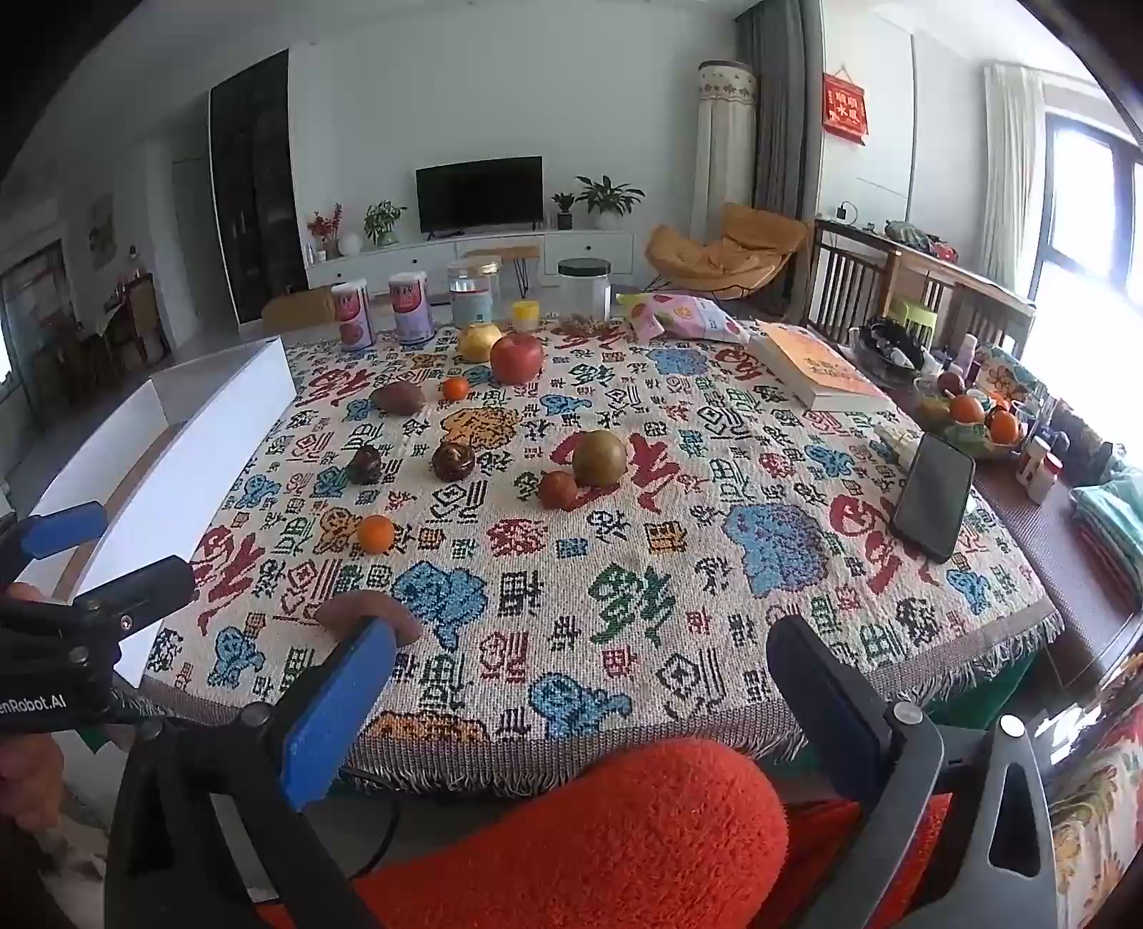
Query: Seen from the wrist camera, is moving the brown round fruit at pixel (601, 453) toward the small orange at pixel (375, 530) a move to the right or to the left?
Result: left
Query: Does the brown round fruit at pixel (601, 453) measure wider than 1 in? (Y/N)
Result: Y
